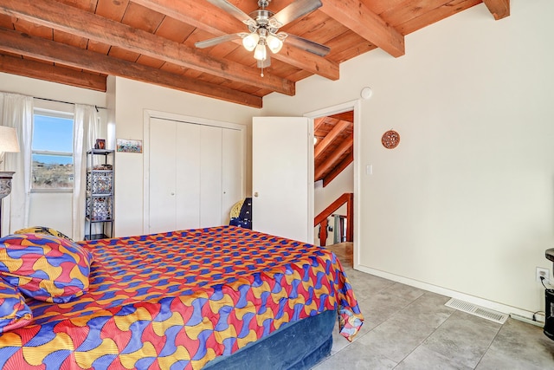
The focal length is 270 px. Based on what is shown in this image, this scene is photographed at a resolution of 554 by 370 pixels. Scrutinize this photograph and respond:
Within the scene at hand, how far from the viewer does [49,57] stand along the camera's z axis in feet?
9.01

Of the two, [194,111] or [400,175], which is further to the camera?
[194,111]

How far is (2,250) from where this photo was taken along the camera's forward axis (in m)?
1.02

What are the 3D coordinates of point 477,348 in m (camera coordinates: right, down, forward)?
(1.30, 1.06, 1.74)

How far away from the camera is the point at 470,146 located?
2.38 meters

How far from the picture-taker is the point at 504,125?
2.20 m

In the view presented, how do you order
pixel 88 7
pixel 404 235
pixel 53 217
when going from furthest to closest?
1. pixel 53 217
2. pixel 404 235
3. pixel 88 7

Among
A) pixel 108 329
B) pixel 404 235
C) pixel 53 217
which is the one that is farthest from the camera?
pixel 53 217

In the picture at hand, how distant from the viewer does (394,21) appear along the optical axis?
8.32 ft

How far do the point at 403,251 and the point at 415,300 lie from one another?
533mm

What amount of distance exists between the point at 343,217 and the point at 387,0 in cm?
508

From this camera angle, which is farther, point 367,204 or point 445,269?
point 367,204

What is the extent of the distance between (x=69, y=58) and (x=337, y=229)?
5.97m

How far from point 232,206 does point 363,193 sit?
2.19 metres

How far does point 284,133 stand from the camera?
3.96 m

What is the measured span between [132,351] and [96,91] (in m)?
3.92

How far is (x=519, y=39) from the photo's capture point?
6.98 ft

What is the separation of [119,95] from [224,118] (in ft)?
4.89

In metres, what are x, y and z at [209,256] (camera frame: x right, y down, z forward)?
(-0.44, 0.46, 1.76)

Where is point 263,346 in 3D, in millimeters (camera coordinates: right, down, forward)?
(-66, 792, 1322)

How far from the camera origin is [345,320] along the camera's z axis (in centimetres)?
170

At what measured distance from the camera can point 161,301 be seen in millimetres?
1064

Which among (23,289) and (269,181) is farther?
(269,181)
